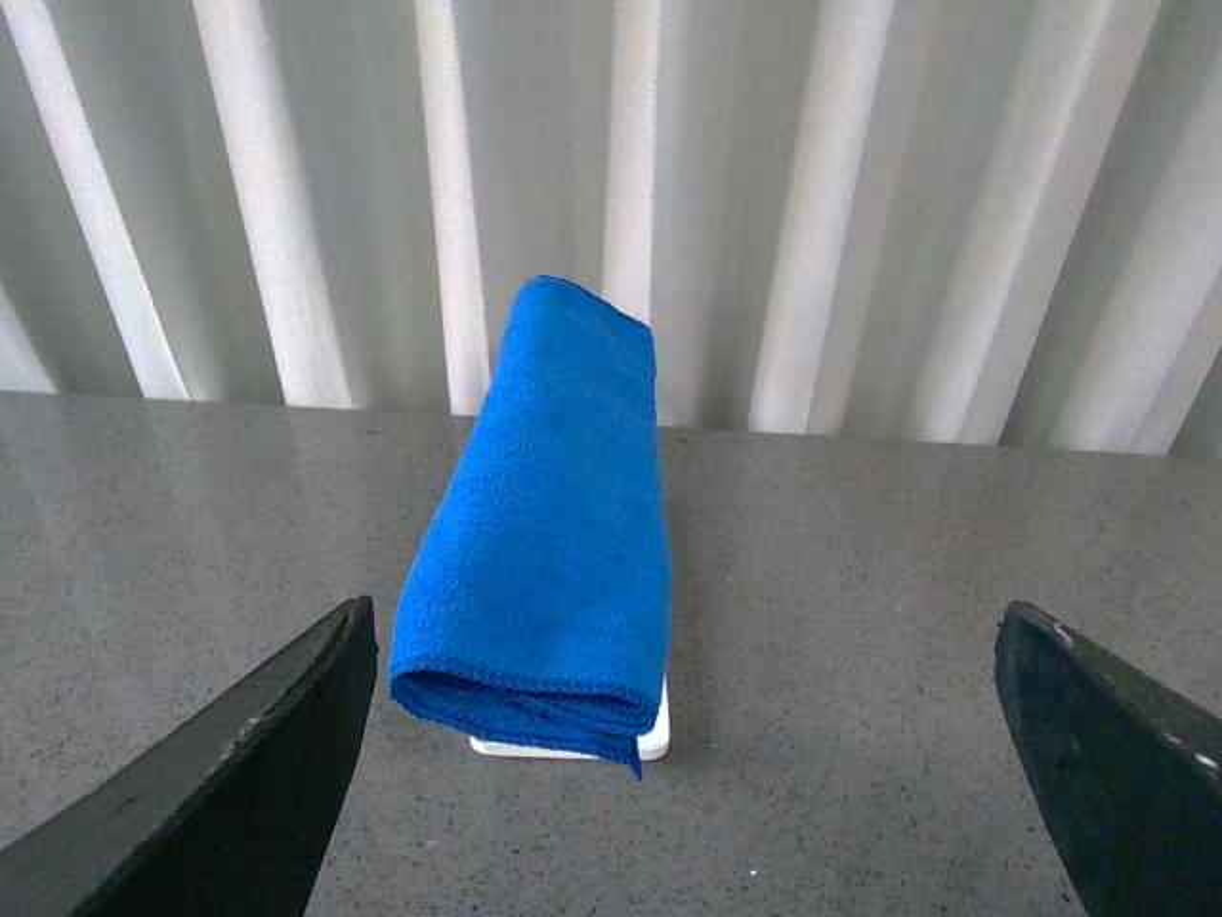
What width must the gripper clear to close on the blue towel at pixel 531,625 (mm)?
It's about 102 mm across.

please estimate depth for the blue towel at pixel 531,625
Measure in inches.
It's roughly 11.4 in from the lens.

